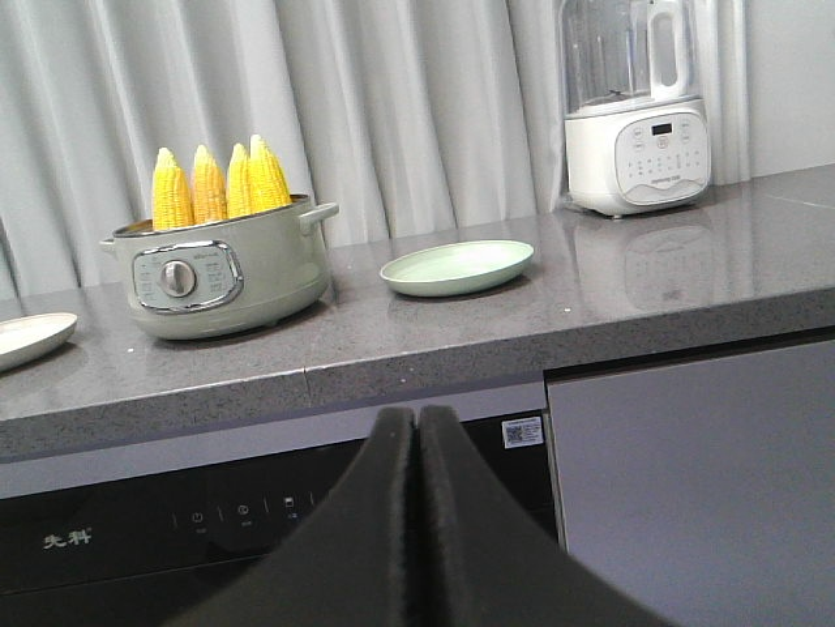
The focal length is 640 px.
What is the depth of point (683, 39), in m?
0.985
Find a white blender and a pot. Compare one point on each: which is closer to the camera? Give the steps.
White blender: pixel (636, 127), depth ≈ 98.1 cm
Pot: pixel (232, 274), depth ≈ 70.9 cm
Comparison: 70.9 < 98.1
Closer to the camera: pot
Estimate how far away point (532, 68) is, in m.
1.159
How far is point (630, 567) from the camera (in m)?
0.697
